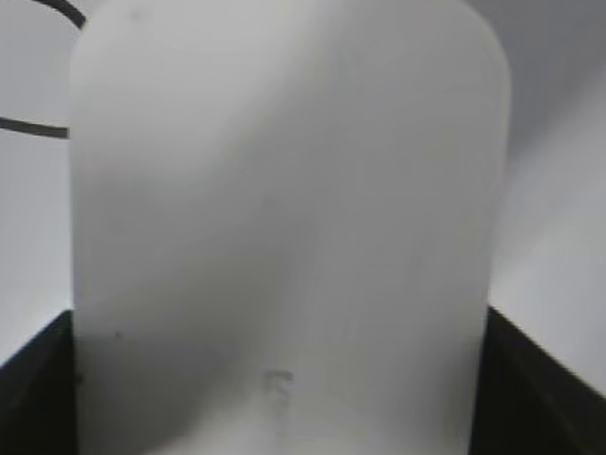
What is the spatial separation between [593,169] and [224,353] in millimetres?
133

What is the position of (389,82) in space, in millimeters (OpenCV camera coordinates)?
(12, -20, 97)

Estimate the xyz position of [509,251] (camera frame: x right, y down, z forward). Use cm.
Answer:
(5.9, 0.7, 20.4)

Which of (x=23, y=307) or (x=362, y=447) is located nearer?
(x=362, y=447)

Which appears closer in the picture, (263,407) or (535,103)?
(263,407)

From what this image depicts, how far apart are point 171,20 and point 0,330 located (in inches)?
6.34

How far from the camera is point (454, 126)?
0.099 meters

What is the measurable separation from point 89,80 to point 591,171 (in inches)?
5.79

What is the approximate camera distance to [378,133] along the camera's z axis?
3.89 inches

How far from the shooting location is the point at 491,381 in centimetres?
10.1

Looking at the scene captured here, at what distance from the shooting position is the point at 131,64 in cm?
9.6

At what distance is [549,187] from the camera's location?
19.7cm

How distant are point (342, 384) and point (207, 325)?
22 mm

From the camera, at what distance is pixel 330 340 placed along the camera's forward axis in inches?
4.14

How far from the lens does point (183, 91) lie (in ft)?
0.318

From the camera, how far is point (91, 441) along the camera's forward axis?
4.23 inches

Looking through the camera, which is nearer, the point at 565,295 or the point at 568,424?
the point at 568,424

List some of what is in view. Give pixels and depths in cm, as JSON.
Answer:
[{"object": "eraser", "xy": [291, 173], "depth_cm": 10.0}]
